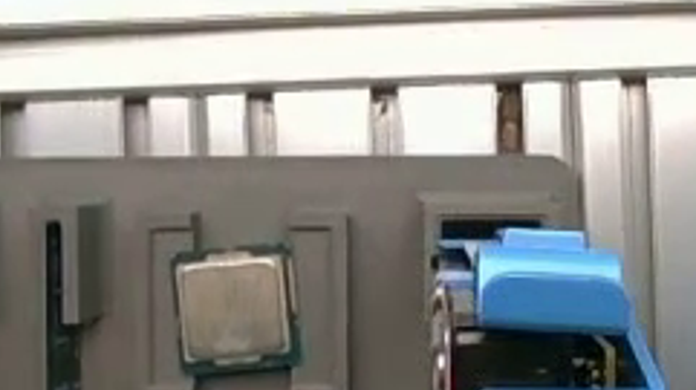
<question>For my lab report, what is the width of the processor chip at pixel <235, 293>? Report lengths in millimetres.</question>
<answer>Best guess: 34 millimetres.</answer>
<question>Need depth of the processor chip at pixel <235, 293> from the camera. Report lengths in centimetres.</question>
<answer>Depth: 34.6 centimetres.</answer>
